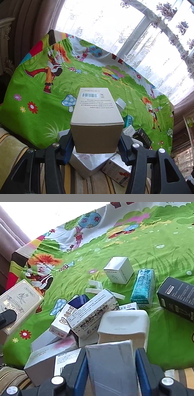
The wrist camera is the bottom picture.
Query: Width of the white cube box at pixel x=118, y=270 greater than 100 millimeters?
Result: no
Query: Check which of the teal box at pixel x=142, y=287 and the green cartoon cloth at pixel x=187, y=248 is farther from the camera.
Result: the green cartoon cloth
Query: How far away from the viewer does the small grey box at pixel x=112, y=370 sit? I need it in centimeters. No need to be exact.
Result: about 10 centimeters
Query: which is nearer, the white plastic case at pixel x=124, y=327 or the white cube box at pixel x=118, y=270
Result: the white plastic case
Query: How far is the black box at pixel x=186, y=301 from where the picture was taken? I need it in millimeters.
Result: about 197 millimeters
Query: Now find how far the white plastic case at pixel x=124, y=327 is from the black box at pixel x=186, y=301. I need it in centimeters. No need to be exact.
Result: about 9 centimeters
